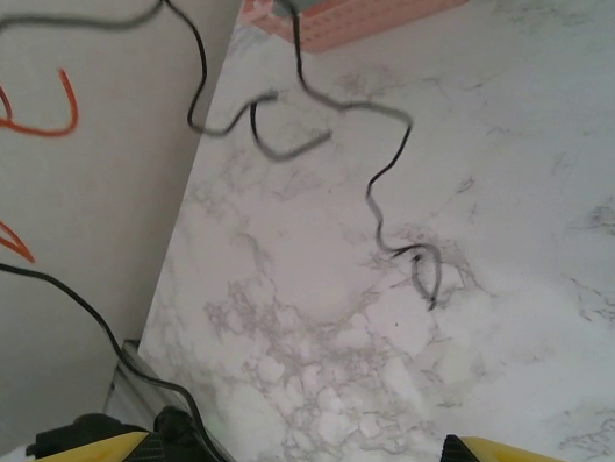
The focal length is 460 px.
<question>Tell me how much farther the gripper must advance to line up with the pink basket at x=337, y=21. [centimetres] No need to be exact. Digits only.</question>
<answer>38</answer>
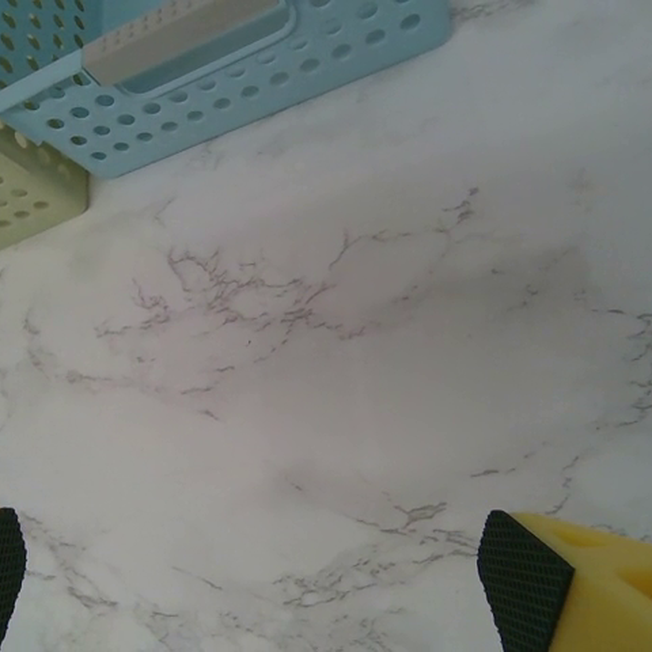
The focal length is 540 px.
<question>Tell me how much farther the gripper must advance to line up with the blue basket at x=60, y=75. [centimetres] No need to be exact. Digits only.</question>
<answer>17</answer>
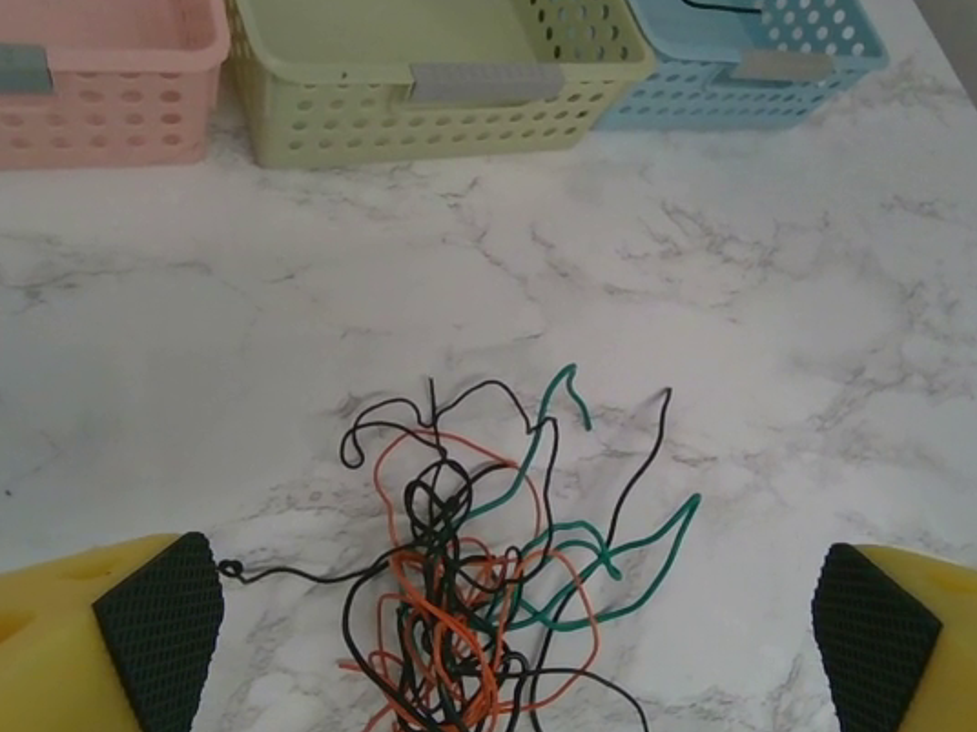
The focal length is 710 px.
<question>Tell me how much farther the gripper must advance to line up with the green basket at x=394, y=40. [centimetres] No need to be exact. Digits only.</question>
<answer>39</answer>
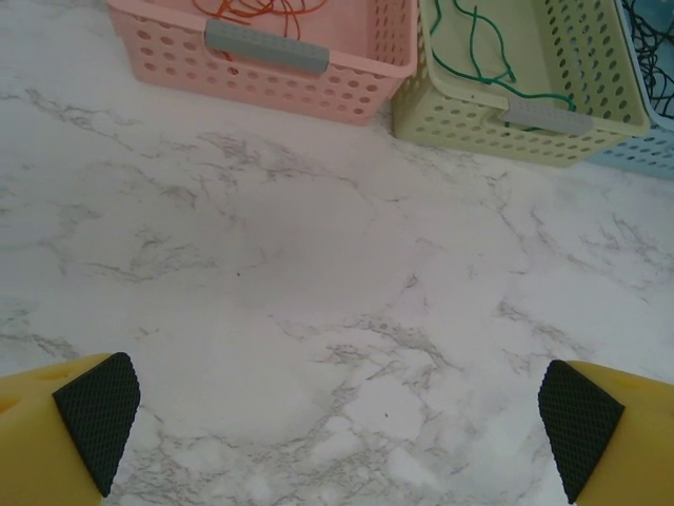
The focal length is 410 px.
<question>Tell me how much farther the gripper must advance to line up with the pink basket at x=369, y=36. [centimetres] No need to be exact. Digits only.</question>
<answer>37</answer>
